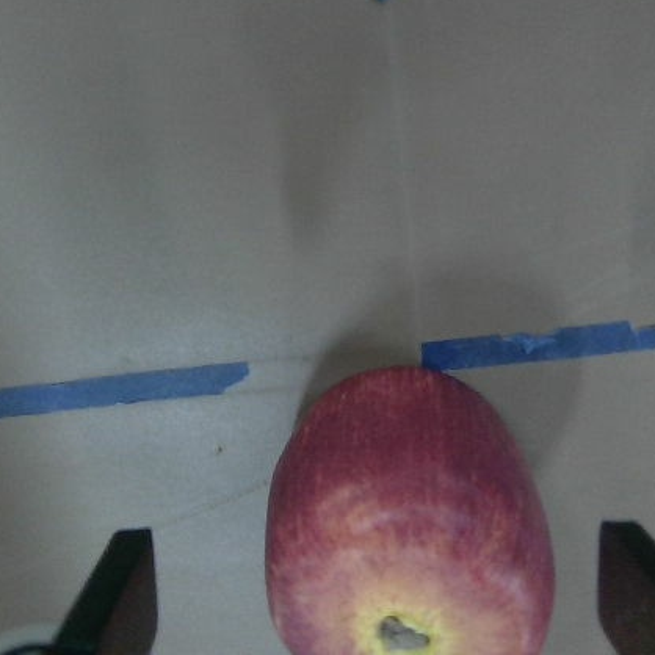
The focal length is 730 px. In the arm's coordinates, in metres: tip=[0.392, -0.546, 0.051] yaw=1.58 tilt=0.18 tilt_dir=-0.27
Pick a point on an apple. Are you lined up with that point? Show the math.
Apple: at (411, 546)
Where the gripper would land: (371, 541)
Error right in the image ≈ 0.009 m
Error up in the image ≈ 0.001 m
Image right, in the arm's axes = (cos(yaw), sin(yaw)) = (cos(1.58), sin(1.58)) = (-0.009, 1.000)
Image up, in the arm's axes = (-sin(yaw), cos(yaw)) = (-1.000, -0.009)
Move = error right · image right + error up · image up = 0.009 · (-0.009, 1.000) + 0.001 · (-1.000, -0.009) = (-0.001, 0.009) m
Target = tip + move = (0.392, -0.546) + (-0.001, 0.009) = (0.391, -0.537) m
Length of the move = √((-0.001)² + 0.009²) = 0.009 m
Lined up (within 0.02 m)? 0.009 < 0.02, so yes
